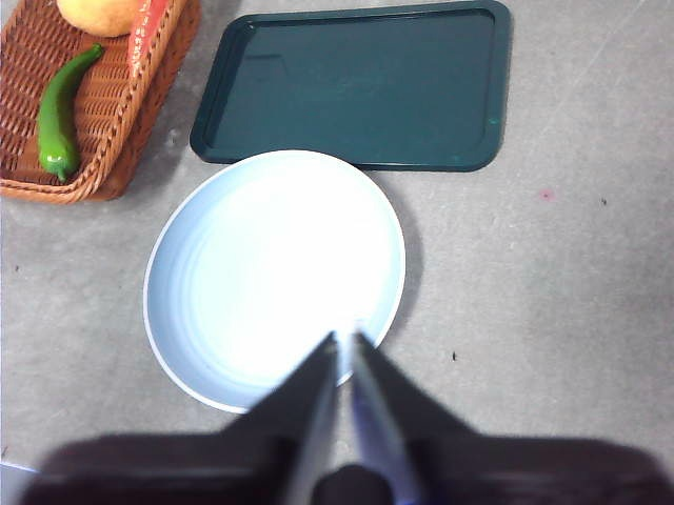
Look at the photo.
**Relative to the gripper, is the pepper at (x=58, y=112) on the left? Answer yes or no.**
Yes

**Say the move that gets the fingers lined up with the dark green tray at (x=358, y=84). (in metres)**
Translate 0.011 metres to the right and 0.058 metres up.

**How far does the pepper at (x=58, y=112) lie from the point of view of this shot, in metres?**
I'd say 0.434 metres.

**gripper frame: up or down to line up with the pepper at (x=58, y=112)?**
In the tool frame, the vertical direction toward the pepper at (x=58, y=112) is up.

